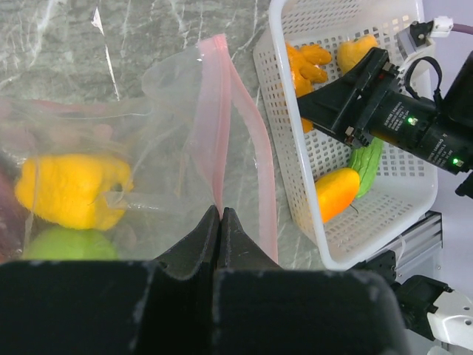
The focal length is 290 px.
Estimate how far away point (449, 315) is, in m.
0.405
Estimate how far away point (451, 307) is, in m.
0.415
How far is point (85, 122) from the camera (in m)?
0.308
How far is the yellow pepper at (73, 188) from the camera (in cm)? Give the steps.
Actual size ≈ 6.7 cm
Opposite edges: (71, 227), (75, 154)
Apparent size = √((75 - 71)² + (227 - 154)²) = 73 px
Depth = focal length × actual size / apparent size = 290 × 6.7 / 73 = 26.6 cm
